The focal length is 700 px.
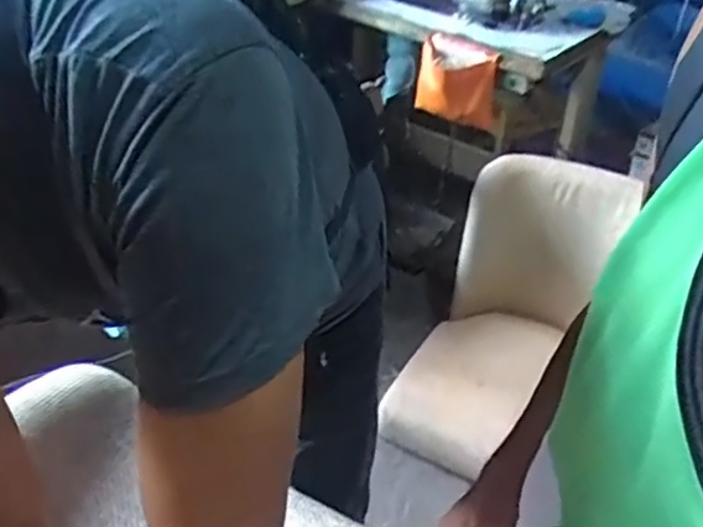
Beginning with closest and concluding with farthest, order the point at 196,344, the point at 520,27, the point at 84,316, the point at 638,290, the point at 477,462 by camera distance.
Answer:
the point at 638,290, the point at 196,344, the point at 84,316, the point at 477,462, the point at 520,27

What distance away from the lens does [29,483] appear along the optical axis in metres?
0.602

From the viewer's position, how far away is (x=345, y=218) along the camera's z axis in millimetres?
656

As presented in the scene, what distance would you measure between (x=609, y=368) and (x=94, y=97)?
253mm

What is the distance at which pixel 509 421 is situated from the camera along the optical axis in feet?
5.057

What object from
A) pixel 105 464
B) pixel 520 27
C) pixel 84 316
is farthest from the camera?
pixel 520 27

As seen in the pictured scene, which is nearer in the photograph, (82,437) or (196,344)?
(196,344)

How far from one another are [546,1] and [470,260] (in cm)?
66.6

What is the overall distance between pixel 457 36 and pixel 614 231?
60.4 centimetres

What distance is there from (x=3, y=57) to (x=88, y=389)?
572 millimetres

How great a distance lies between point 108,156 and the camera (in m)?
0.303

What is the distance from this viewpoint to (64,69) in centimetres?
30.0

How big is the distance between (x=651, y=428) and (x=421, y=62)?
1512mm

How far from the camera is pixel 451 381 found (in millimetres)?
1624

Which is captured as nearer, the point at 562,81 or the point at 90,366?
the point at 90,366

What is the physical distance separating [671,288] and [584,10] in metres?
1.686

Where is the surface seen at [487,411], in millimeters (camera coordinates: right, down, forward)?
(305, 333, 1568)

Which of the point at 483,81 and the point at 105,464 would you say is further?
the point at 483,81

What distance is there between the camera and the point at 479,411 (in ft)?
5.143

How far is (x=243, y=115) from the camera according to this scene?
0.309 m

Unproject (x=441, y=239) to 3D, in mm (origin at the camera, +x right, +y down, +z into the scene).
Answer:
(283, -76, 2205)

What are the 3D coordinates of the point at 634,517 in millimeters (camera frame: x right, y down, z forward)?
(112, 101, 275)

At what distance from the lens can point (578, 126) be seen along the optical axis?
6.579 feet
